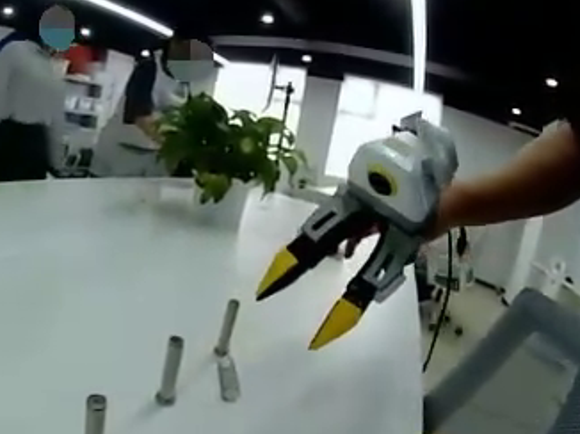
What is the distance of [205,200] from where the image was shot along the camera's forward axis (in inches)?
35.47

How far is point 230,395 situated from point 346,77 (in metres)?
5.541

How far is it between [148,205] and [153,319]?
686 mm

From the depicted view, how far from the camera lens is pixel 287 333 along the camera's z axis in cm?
44.1

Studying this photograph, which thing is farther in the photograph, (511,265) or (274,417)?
(511,265)

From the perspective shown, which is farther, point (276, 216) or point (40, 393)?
point (276, 216)

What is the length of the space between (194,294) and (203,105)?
0.598 metres

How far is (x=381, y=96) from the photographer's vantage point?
16.939 feet

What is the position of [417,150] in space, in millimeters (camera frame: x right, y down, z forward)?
(101, -53, 281)

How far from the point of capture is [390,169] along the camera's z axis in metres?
0.279

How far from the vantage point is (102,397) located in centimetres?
16.6

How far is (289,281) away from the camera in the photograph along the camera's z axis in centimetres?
31.8

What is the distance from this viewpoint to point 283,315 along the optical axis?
0.489 metres

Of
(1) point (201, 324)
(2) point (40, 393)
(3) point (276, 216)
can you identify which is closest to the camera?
(2) point (40, 393)

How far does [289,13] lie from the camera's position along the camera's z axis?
430.4 centimetres

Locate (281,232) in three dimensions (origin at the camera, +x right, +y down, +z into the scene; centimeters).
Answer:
(-2.3, 4.2, 106.6)

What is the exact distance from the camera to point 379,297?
30.6cm

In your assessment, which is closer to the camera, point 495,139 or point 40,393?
point 40,393

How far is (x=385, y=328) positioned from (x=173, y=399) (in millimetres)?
362

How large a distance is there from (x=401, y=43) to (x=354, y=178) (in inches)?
190.81

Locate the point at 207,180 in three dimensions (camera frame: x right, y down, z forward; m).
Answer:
(-0.196, -0.089, 0.890)

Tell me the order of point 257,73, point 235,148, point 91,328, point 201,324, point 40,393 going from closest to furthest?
point 40,393, point 91,328, point 201,324, point 235,148, point 257,73

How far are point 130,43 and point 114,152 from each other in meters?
4.461
